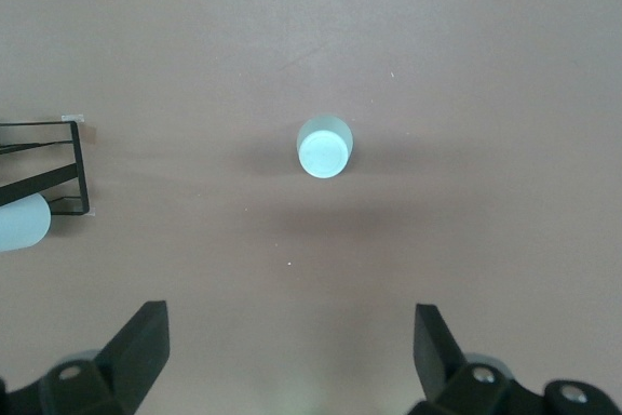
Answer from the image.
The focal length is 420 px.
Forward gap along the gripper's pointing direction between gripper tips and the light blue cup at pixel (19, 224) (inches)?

11.9 inches

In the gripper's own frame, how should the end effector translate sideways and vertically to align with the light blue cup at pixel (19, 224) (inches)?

left by 12.9 inches / down by 1.8 inches

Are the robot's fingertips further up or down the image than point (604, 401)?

up

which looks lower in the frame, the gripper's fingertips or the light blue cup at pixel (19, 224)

the gripper's fingertips

